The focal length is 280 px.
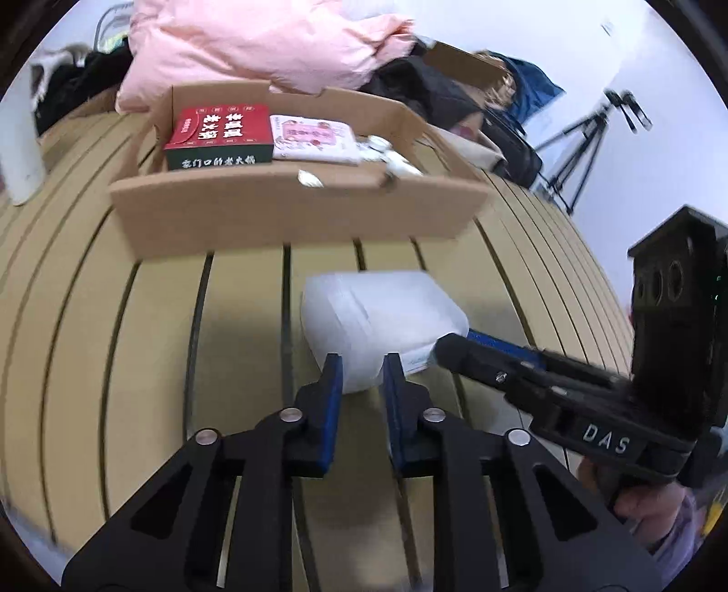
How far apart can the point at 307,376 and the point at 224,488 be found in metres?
0.106

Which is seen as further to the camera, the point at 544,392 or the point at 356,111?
the point at 356,111

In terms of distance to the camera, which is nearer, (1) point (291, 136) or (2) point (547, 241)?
(1) point (291, 136)

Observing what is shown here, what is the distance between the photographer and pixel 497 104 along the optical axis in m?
0.701

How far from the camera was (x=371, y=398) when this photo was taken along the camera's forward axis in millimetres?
163

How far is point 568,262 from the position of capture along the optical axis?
1.293 ft

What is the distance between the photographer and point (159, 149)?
19.6cm

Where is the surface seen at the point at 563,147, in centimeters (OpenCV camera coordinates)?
(90.7, -64.1, 89.3)

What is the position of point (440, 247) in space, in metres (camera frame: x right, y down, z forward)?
(0.079, -0.042, 0.270)

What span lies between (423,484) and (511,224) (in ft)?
1.214

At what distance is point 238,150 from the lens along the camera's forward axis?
0.212 m

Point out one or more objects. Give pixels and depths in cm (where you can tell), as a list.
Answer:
- red carton (218,135): 21.2 cm
- slatted desk (136,364): 12.2 cm
- open cardboard box (296,218): 18.7 cm
- pink bedding (272,41)
- pink packet (314,138): 27.9 cm

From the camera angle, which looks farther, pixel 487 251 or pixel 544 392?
pixel 487 251

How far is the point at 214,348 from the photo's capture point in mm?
148

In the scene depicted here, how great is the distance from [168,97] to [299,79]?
0.616 ft

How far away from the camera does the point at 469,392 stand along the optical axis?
186 millimetres

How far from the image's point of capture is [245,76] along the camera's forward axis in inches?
10.80

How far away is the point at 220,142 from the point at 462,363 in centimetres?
25.4
